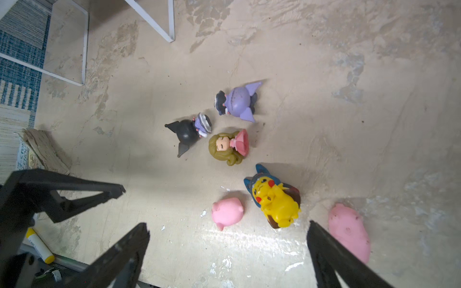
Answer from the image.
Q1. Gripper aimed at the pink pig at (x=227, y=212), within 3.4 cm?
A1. no

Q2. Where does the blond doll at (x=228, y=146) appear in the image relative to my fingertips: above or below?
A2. The blond doll at (x=228, y=146) appears above the fingertips in the image.

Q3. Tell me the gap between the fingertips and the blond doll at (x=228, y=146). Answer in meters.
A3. My estimate: 0.121 m.

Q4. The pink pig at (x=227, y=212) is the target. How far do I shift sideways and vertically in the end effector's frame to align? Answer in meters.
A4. Shift 0.001 m right and 0.077 m down.

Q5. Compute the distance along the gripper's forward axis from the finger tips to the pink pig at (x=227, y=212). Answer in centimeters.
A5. The pink pig at (x=227, y=212) is 8.2 cm ahead.

